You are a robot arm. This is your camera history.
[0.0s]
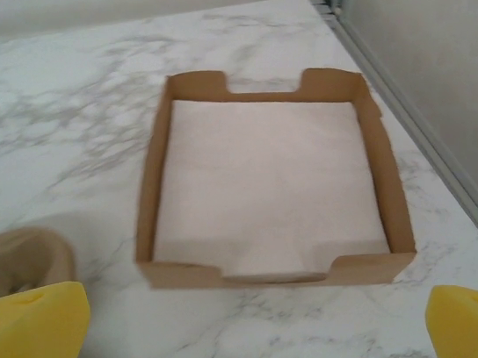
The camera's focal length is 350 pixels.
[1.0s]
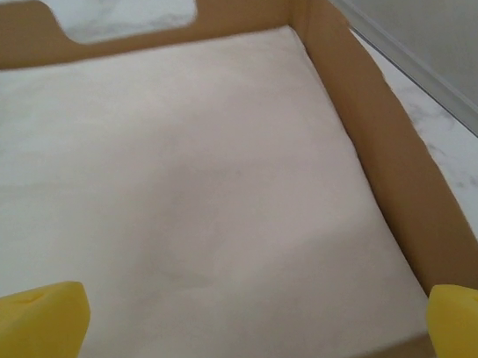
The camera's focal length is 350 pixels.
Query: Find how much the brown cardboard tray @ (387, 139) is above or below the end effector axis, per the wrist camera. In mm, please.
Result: 18 millimetres up.
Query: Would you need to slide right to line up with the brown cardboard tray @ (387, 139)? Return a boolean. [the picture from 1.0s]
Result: true
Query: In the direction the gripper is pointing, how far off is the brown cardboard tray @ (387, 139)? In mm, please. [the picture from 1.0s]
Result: It's 80 millimetres.
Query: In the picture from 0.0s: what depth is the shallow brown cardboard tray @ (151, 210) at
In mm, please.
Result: It's 295 millimetres away.
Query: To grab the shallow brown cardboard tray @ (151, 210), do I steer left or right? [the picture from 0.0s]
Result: For the shallow brown cardboard tray @ (151, 210), it's left.
